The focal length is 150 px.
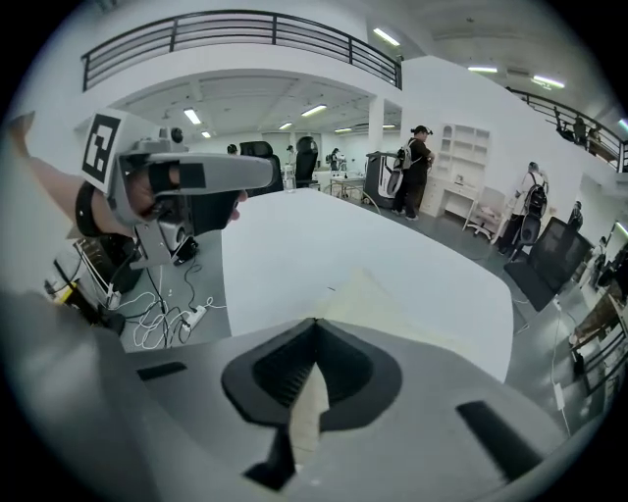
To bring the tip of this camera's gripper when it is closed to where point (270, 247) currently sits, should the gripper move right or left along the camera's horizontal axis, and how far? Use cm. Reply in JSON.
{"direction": "left", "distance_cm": 12.3}

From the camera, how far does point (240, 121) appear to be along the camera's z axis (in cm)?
370.4

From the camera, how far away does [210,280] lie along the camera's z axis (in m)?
1.28

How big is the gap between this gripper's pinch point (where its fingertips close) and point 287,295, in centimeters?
18.1

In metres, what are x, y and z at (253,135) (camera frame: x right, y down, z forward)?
(-2.602, -4.639, 5.104)

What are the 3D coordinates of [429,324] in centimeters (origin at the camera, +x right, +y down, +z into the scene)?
(19.9, 13.7, 20.2)

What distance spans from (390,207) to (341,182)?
1085 millimetres

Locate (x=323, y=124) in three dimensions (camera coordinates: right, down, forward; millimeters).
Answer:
(304, -4668, 4706)

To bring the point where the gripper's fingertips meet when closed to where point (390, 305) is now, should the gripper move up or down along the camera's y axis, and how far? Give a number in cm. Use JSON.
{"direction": "down", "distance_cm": 5.8}

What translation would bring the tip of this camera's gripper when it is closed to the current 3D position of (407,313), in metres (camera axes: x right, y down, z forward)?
(0.173, 0.069, 0.120)

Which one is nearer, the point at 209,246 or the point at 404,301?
the point at 404,301

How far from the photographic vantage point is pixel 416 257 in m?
0.35

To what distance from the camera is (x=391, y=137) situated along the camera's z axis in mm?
4831

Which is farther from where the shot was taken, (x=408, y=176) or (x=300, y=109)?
(x=300, y=109)

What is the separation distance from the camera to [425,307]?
0.23 m

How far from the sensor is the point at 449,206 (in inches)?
100.29

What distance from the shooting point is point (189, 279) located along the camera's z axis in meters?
1.27

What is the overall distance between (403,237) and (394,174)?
2497mm

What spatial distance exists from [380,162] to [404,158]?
0.49 meters

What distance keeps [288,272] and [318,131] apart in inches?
259.35

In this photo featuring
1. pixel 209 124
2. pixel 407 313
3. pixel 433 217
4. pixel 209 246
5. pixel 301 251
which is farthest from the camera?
pixel 209 124

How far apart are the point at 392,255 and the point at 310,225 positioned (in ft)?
0.94

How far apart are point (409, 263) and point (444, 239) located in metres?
2.29

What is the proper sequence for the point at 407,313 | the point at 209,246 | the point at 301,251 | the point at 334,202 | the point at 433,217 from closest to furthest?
the point at 407,313 < the point at 301,251 < the point at 334,202 < the point at 209,246 < the point at 433,217

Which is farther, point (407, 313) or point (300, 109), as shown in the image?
point (300, 109)

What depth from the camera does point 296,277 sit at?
0.32 m

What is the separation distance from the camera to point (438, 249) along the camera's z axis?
14.85 inches
